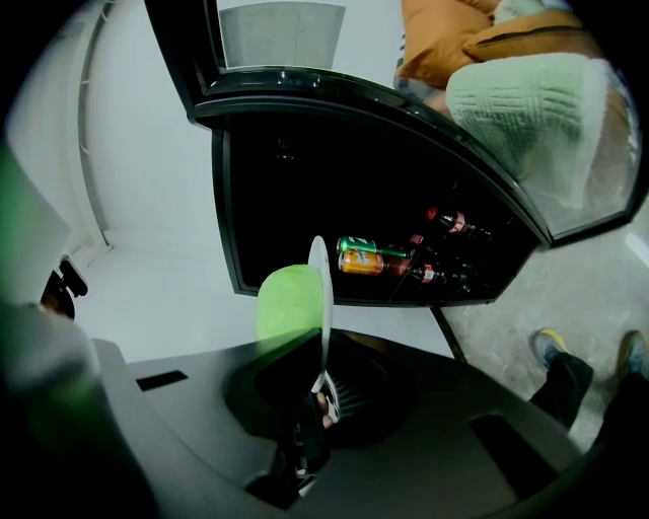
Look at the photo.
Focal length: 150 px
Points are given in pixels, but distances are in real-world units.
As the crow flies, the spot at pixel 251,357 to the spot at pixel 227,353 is 0.5 inches.
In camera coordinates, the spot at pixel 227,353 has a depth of 2.2 inches.
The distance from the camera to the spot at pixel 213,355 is 2.0 inches.
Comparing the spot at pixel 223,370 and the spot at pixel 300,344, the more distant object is the spot at pixel 300,344.
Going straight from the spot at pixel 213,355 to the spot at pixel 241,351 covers 0.5 inches.
